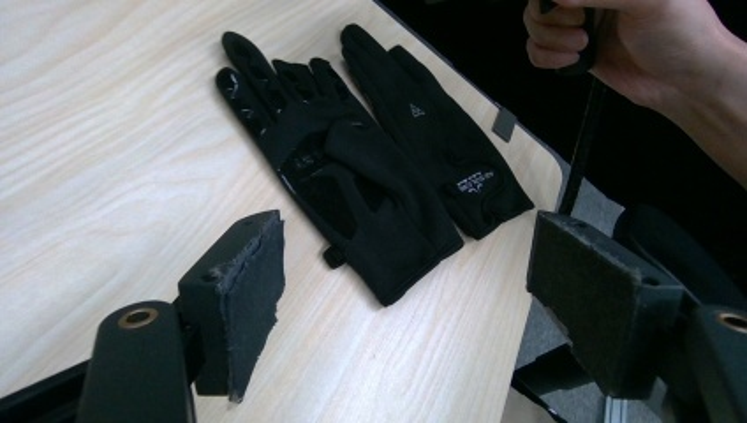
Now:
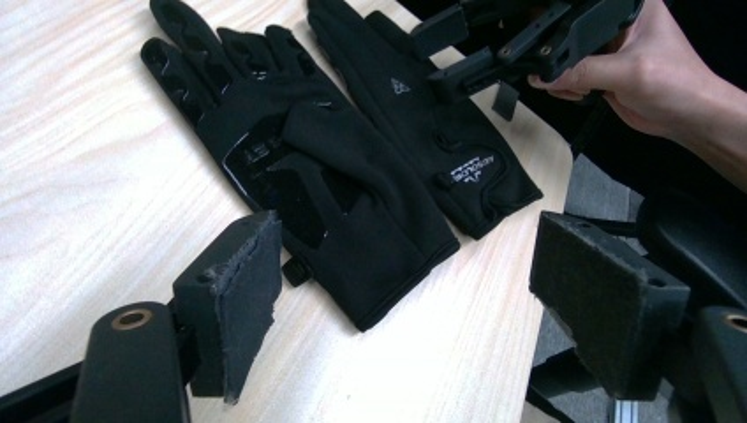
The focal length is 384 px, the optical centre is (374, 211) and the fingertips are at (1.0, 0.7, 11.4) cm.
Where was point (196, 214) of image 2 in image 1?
[258, 207]
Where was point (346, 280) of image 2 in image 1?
[373, 265]
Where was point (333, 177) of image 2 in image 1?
[363, 183]
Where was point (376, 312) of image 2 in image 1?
[396, 292]
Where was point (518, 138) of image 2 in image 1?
[515, 157]
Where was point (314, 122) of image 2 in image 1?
[348, 138]
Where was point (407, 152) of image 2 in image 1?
[422, 165]
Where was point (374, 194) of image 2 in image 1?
[395, 199]
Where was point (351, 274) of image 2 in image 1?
[377, 260]
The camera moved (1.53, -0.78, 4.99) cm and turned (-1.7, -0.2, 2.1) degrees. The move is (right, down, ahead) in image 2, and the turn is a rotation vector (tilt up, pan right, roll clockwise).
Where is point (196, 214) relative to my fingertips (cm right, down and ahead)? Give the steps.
Same point in image 1: (258, 207)
Lens distortion: small
With the camera's turn undone = (258, 207) rotated by (1.7, 0.2, -2.1) degrees = (259, 200)
Parallax in x = 259 − 196 = 63 px
Pixels from centre = 259 − 374 = -115 px
Depth = (focal length × move right − pixels from centre × move ahead) ÷ parallax = (384 × 1.53 − (-115) × 4.99) ÷ 63 = (587.52 − (-573.85)) ÷ 63 = 1161.37 ÷ 63 = 18.4 cm
Right of the camera = (x − centre x) × depth ÷ focal length = (196 − 374) × 18.4 ÷ 384 = -8.5 cm
Down from the camera = (y − centre y) × depth ÷ focal length = (214 − 211) × 18.4 ÷ 384 = 0.1 cm
Offset = (right, down, depth) − fingertips = (-8.5, 0.1, 18.4) − (1.0, 0.7, 11.4) = (-9.5, -0.6, 7.0) cm
If I closed now, would that point be between the fingertips? no
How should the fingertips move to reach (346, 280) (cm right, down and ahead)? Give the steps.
Same point in image 1: (373, 265)
Lens distortion: small
With the camera's turn undone = (373, 265) rotated by (1.7, 0.2, -2.1) degrees = (376, 253)
Parallax in x = 376 − 346 = 30 px
Pixels from centre = 376 − 374 = 2 px
Depth = (focal length × move right − pixels from centre × move ahead) ÷ parallax = (384 × 1.53 − 2 × 4.99) ÷ 30 = (587.52 − 9.98) ÷ 30 = 577.54 ÷ 30 = 19.3 cm
Right of the camera = (x − centre x) × depth ÷ focal length = (346 − 374) × 19.3 ÷ 384 = -1.4 cm
Down from the camera = (y − centre y) × depth ÷ focal length = (280 − 211) × 19.3 ÷ 384 = 3.5 cm
Offset = (right, down, depth) − fingertips = (-1.4, 3.5, 19.3) − (1.0, 0.7, 11.4) = (-2.4, 2.8, 7.9) cm
If I closed now, would that point be between the fingertips? no
